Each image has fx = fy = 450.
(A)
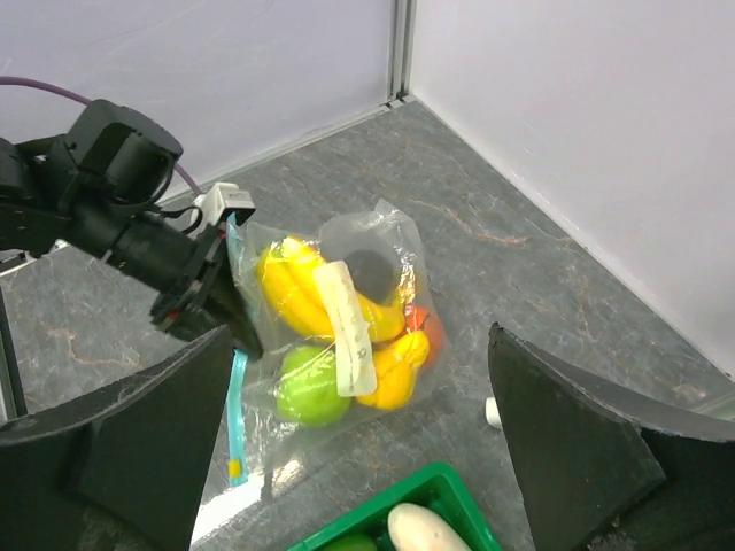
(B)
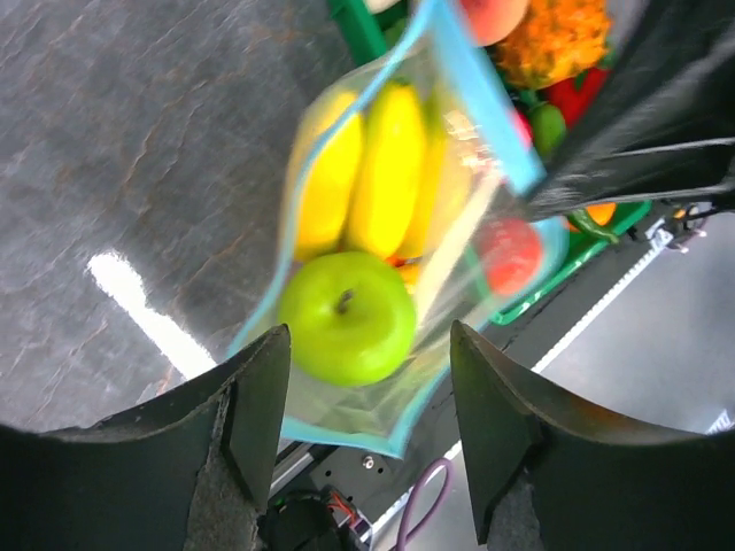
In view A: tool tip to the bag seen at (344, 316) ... 0.24 m
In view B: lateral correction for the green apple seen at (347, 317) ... left
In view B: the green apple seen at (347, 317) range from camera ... 0.24 m
